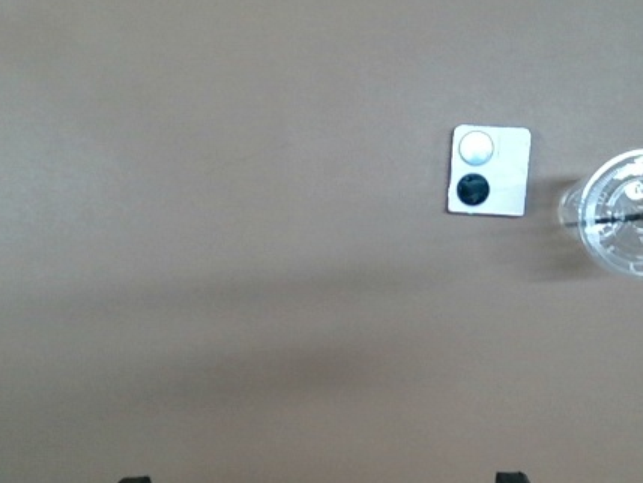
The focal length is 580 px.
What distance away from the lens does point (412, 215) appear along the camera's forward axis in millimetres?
586

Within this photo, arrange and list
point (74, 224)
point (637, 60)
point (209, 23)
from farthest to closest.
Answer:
point (74, 224), point (209, 23), point (637, 60)

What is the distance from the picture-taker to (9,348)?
66.8 cm

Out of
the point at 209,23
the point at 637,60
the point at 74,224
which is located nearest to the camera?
the point at 637,60

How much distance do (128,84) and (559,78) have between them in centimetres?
43.6

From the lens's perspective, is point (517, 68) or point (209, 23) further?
point (209, 23)

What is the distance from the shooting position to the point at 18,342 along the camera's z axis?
66.5cm

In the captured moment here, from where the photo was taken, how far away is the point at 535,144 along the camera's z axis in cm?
56.1

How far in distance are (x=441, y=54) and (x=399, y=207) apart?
155 mm

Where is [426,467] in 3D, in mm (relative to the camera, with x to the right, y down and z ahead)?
(112, 241, 601)

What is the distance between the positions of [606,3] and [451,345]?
363mm

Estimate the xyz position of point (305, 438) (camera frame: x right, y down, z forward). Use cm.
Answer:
(-1.7, 21.4, 62.1)

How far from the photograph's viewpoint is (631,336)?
1.831 ft

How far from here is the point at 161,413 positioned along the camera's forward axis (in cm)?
64.5

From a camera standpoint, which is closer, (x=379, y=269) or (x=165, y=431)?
(x=379, y=269)

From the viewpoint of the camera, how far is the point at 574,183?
1.830ft

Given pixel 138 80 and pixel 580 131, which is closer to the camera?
pixel 580 131

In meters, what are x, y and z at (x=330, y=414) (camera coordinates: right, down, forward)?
(0.010, 0.186, 0.614)

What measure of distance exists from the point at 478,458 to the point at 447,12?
0.454 meters

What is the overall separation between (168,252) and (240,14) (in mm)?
255

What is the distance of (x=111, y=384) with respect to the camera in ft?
2.137

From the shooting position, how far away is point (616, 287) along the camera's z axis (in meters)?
0.557

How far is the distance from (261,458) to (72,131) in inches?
15.92
